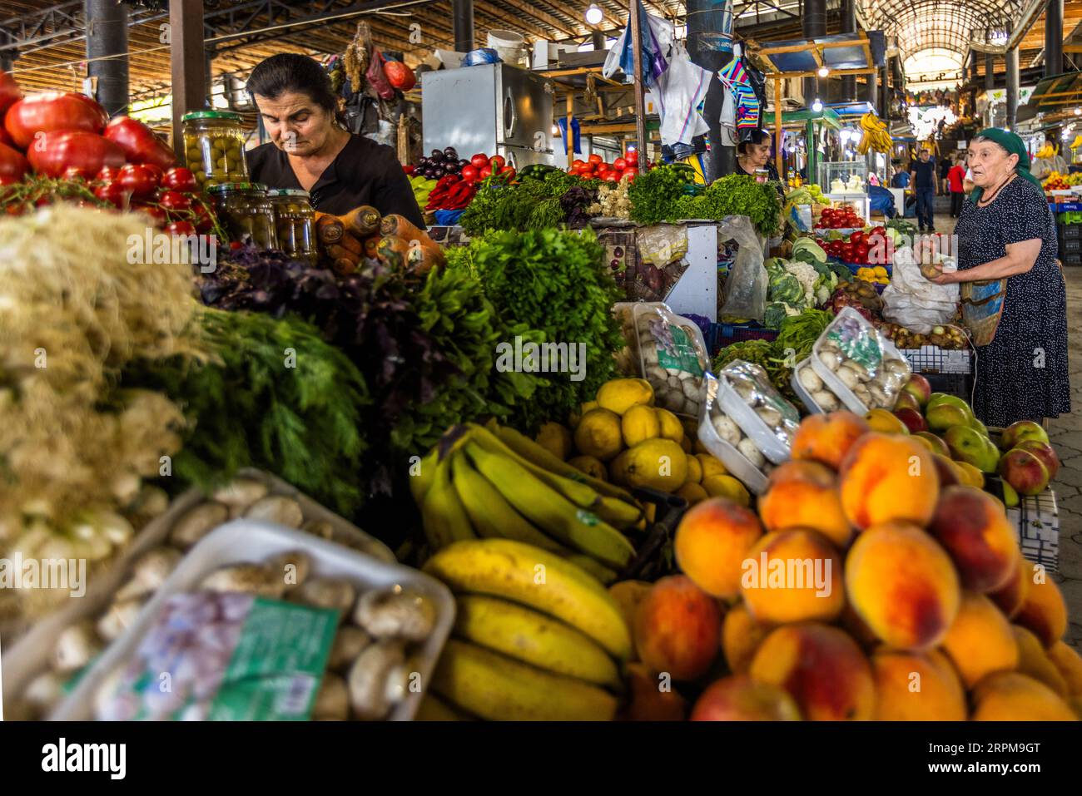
Would you say the banana bunch at (523, 500) or the ripe banana at (534, 586) is farther from the camera? Answer in JSON.
Answer: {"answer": "banana bunch"}
How long would a straight line from the peach at (901, 585) to the banana bunch at (523, 500) be (m)? Round it. Answer in JSON.
Answer: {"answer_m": 0.32}
Nearer to camera: the peach at (901, 585), or the tomato at (72, 152)? Answer in JSON.
Answer: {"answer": "peach"}
Give me the depth of the spot at (700, 486). Measure in m. Round it. Answer in JSON.
Answer: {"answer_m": 1.10}
What depth would a depth sensor at the camera report for the mushroom in plastic tray at (256, 629) (m)? Round it. Answer in JSON.
Answer: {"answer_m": 0.60}
How much distance lies between the tomato at (72, 152) and the mushroom in plastic tray at (256, 629), point to point (m)? Round it. Answer in JSON.
Answer: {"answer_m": 0.59}
